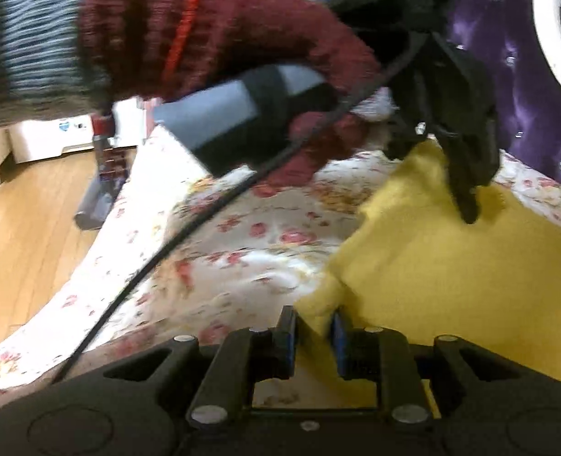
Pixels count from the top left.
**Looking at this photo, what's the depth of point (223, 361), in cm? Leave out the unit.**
7.7

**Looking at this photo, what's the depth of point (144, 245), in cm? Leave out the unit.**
34.5

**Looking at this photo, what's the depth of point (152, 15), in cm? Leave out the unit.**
11.2

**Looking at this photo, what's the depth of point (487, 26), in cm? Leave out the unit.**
41.5

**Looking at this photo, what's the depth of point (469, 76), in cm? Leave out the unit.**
12.8

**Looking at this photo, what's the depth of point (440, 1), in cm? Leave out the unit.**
12.2

